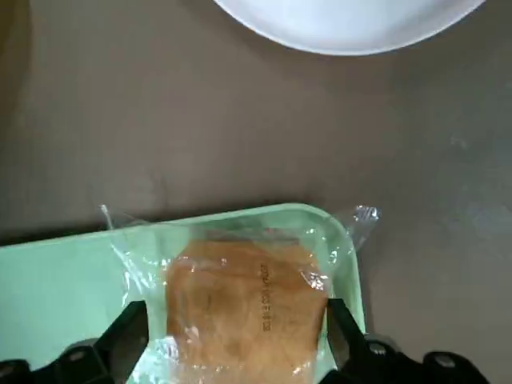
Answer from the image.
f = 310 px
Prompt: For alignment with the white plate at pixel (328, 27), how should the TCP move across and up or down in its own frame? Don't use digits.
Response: five centimetres to the right and fourteen centimetres up

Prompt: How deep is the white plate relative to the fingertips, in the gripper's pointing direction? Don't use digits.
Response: two centimetres

